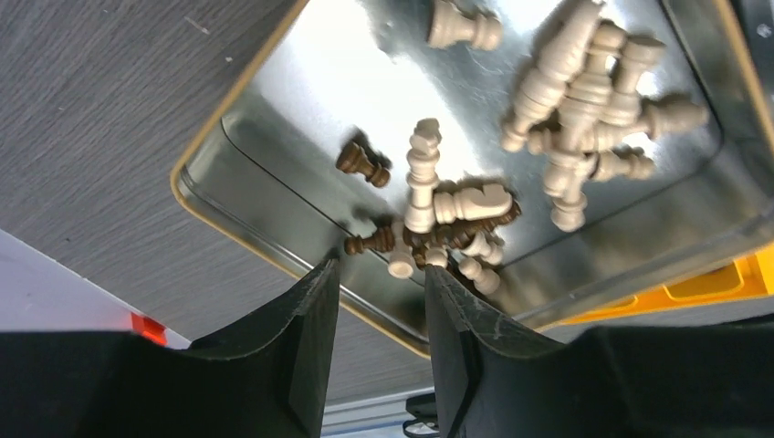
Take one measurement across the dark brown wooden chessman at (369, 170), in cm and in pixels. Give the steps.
Actual size ≈ 2.8 cm
Endpoints: (342, 152), (387, 183)
Size in the image = √((387 - 342)² + (183 - 152)²) = 55 px
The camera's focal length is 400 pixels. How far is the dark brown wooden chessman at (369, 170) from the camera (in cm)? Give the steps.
Depth = focal length × actual size / size in the image = 400 × 2.8 / 55 = 20.4 cm
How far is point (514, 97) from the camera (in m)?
0.174
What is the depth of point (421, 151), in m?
0.186
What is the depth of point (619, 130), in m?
0.165
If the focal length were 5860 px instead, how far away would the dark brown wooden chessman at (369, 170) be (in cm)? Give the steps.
Depth = focal length × actual size / size in the image = 5860 × 2.8 / 55 = 298.3 cm
